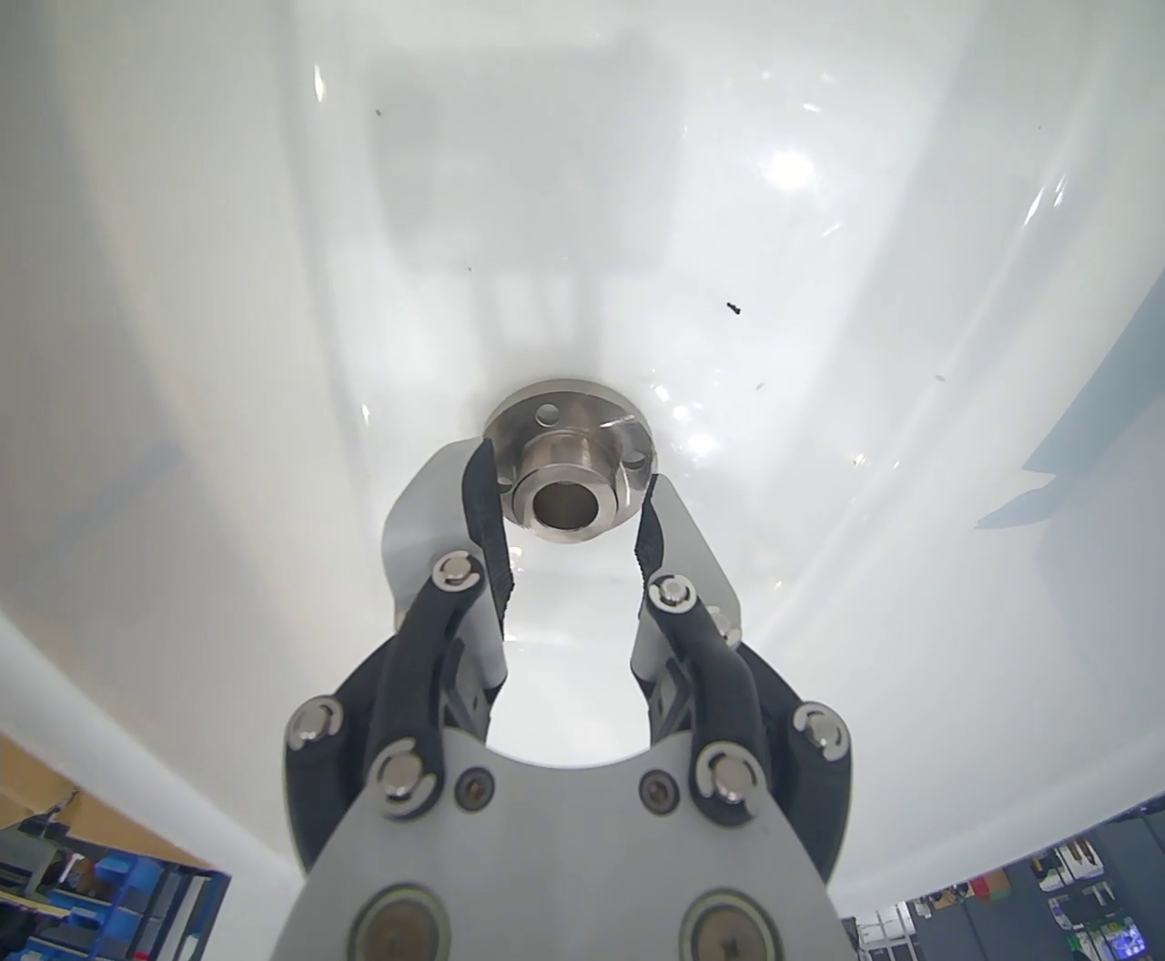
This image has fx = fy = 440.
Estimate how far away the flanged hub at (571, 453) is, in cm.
13.2
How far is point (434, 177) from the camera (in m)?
0.096
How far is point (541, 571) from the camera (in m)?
0.175
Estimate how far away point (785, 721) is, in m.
0.075
